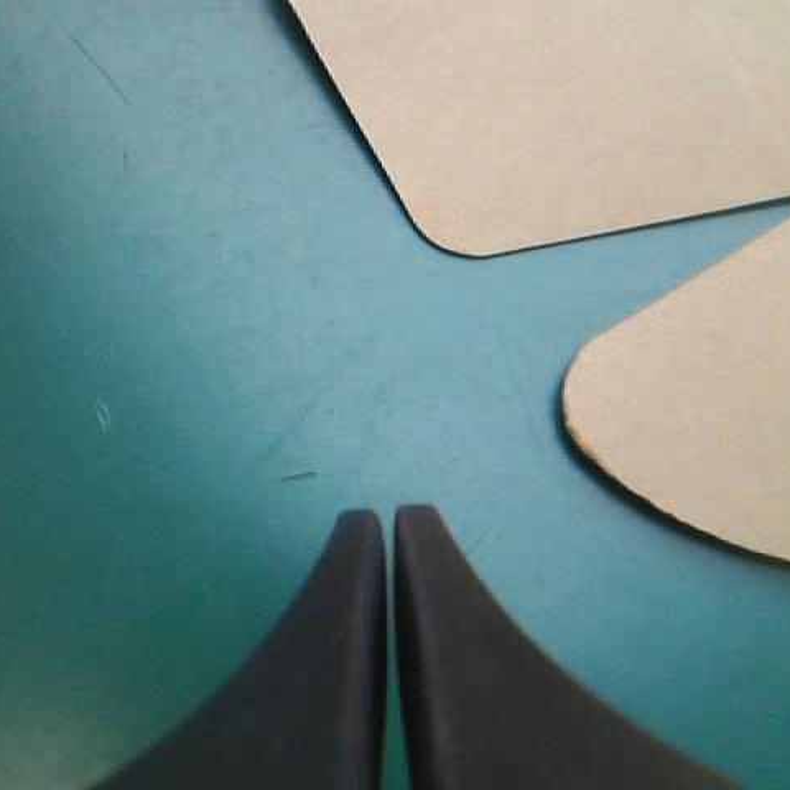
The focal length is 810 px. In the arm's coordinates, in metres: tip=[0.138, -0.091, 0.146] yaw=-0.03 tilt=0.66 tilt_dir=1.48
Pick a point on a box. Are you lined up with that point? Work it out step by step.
Box: at (599, 117)
Where the gripper would land, going straight down: (372, 581)
Offset right in the image: about 0.066 m
Offset up in the image: about 0.124 m
Image right, in the arm's axes = (cos(yaw), sin(yaw)) = (cos(-0.03), sin(-0.03)) = (1.000, -0.030)
Image up, in the arm's axes = (-sin(yaw), cos(yaw)) = (0.030, 1.000)
Move = offset right * image right + offset up * image up = 0.066 * (1.000, -0.030) + 0.124 * (0.030, 1.000) = (0.070, 0.122) m
Target = tip + move = (0.138, -0.091) + (0.070, 0.122) = (0.208, 0.031) m
Length of the move = sqrt(0.070^2 + 0.122^2) = 0.141 m
Lined up (within 0.02 m)? 0.141 >= 0.02, so no
